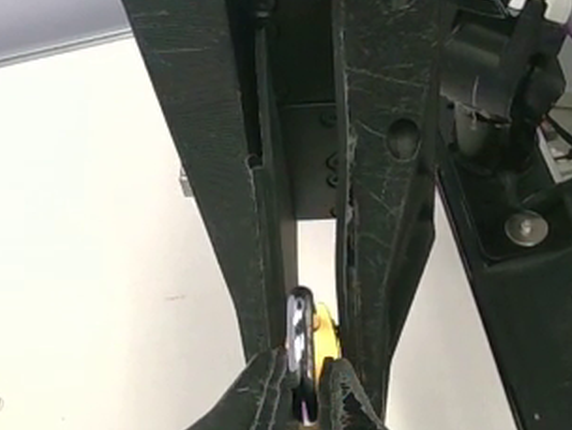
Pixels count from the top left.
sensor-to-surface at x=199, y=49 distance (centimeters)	16
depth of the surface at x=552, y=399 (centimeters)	45
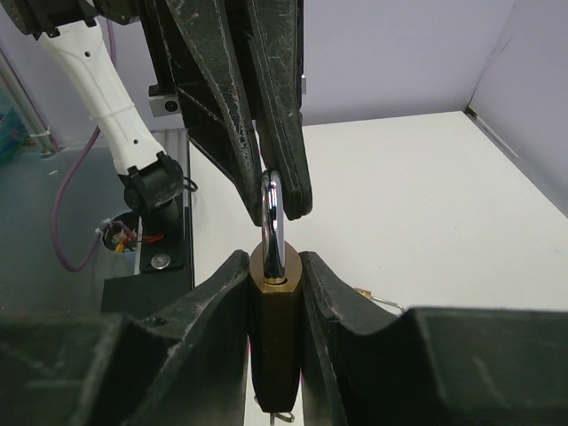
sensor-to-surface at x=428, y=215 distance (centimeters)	66
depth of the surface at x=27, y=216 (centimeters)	63
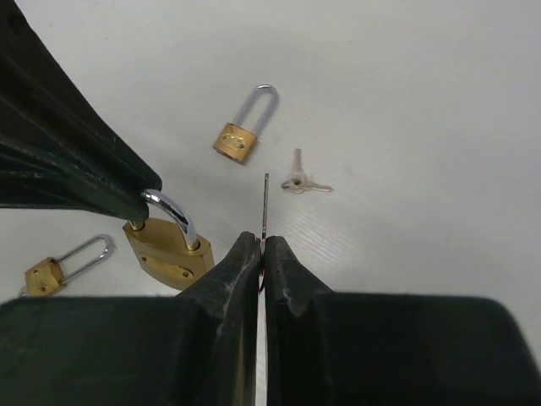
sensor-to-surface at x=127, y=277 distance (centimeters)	28
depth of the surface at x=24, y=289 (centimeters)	29
